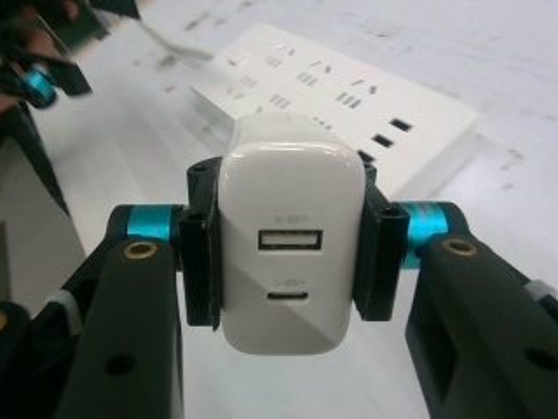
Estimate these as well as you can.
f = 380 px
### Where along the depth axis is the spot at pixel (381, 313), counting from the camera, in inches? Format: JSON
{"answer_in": 3.5}

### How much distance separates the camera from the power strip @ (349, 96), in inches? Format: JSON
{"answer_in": 9.6}

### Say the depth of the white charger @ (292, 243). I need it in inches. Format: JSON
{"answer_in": 3.3}

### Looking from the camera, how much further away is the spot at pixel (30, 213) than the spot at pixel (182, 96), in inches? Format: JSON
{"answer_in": 48.4}

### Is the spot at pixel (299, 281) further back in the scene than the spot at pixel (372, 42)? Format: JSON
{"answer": false}

